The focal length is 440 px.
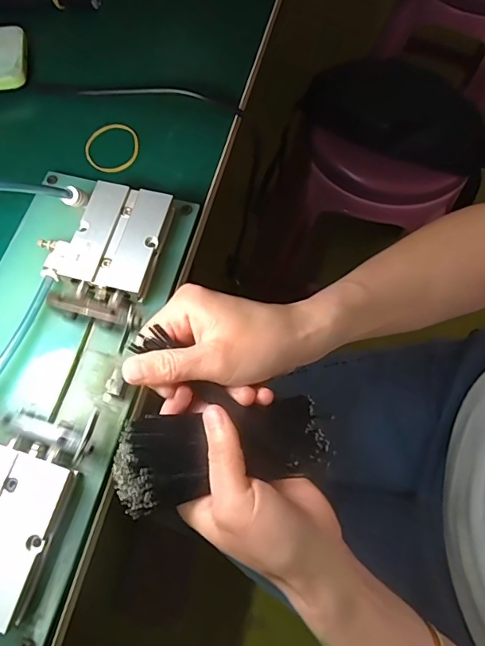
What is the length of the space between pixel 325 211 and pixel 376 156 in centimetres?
11.3

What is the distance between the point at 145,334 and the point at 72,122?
212mm

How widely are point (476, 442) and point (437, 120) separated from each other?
0.452m

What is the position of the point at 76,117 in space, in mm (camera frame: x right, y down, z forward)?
(-139, -172, 343)

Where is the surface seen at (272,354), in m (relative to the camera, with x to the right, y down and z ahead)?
(0.015, 0.017, 0.256)

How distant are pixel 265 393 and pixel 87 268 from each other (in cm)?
13.1

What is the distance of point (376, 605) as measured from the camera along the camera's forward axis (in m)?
0.259

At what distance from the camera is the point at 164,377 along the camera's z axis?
0.237 metres

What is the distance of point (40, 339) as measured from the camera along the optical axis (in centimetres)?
27.4

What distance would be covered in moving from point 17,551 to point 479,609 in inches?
14.16

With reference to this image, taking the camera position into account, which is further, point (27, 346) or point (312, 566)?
point (27, 346)

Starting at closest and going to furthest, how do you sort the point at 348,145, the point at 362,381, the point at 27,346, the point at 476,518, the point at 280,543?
1. the point at 280,543
2. the point at 27,346
3. the point at 476,518
4. the point at 362,381
5. the point at 348,145

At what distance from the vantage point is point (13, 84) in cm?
33.7

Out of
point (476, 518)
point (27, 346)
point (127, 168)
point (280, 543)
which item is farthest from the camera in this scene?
point (476, 518)

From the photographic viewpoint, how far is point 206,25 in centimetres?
48.6

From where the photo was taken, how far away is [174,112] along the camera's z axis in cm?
35.1

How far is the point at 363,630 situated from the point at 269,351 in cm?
14.9

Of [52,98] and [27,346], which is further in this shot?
[52,98]

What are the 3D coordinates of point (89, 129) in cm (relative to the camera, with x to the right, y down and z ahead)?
(-12.6, -15.9, 34.0)

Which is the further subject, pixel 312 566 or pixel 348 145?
pixel 348 145

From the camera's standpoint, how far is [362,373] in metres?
0.502

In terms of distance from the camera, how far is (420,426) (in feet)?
1.619

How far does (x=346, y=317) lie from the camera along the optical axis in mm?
280
